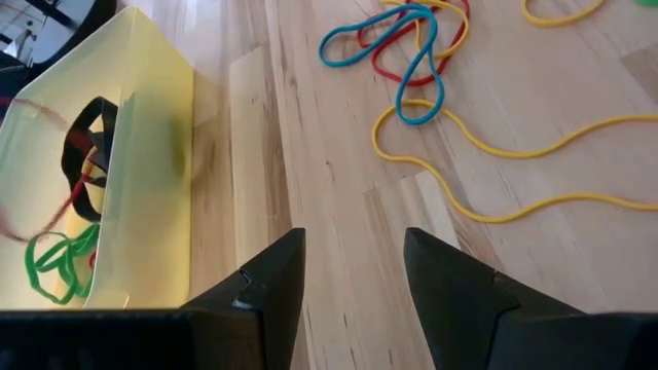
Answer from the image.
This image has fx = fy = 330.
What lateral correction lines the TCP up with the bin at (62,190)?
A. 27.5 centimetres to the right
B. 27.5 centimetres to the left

B

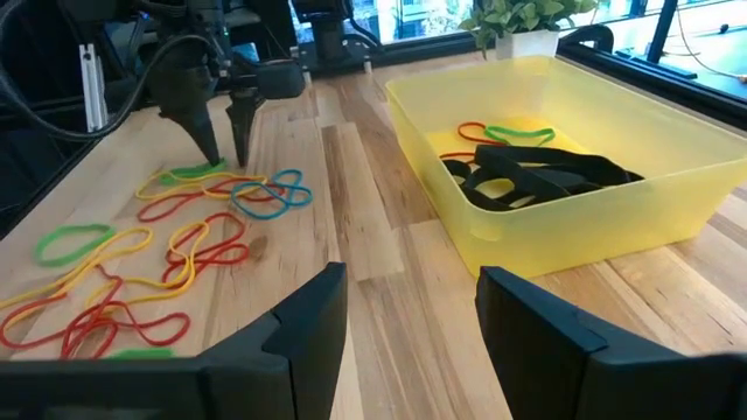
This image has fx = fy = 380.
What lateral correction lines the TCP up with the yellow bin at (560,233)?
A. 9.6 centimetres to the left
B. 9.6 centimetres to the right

B

